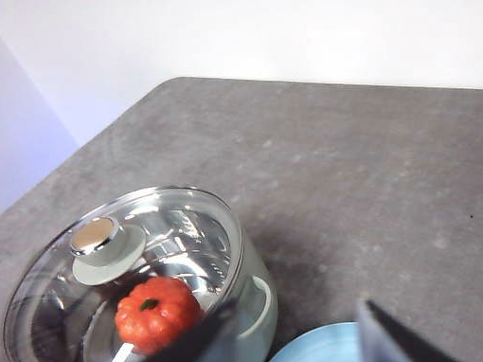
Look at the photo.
- Which vertical line of a 3x3 composition grid lies farther from the orange pumpkin: left or right?
= right
- If the photo is cropped starting at the upper edge, would the lid be removed before the orange pumpkin?
= yes
